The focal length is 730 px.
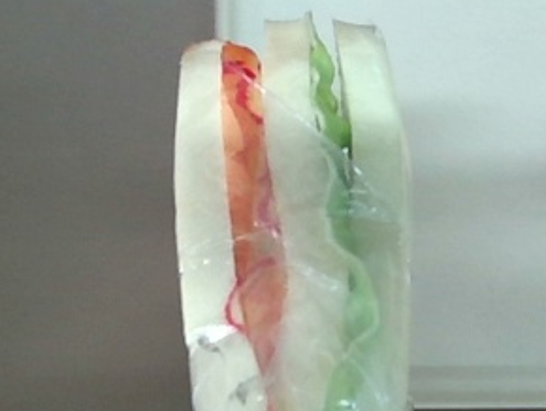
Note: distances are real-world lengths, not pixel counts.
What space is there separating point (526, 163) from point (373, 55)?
0.752ft

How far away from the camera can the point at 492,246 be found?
36.3 centimetres

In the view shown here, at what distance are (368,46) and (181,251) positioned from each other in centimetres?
5.8

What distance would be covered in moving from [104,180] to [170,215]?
36 mm

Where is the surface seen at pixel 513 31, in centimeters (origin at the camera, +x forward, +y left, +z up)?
(33.7, -11.6, 8.4)

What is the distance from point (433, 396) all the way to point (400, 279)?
27.7cm

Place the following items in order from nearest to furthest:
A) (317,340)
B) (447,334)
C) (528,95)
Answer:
(317,340), (528,95), (447,334)

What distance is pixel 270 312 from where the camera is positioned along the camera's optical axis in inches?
4.86

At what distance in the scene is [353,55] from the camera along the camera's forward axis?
14.7 cm

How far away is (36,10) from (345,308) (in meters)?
0.28

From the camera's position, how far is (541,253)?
14.26 inches

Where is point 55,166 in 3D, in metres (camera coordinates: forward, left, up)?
(0.371, 0.105, 0.020)

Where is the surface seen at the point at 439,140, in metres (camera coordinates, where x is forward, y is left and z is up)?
(0.352, -0.082, 0.032)

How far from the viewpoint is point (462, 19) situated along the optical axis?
0.34 metres

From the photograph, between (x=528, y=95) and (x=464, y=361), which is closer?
(x=528, y=95)

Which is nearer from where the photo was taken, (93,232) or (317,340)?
(317,340)

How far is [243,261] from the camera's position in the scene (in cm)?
12.7

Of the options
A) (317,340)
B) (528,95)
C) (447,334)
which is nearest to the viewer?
(317,340)

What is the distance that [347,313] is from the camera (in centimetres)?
12.3

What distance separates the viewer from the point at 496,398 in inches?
15.04

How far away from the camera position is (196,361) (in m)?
0.12

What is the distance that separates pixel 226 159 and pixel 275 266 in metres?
0.02

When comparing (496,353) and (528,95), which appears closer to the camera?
(528,95)
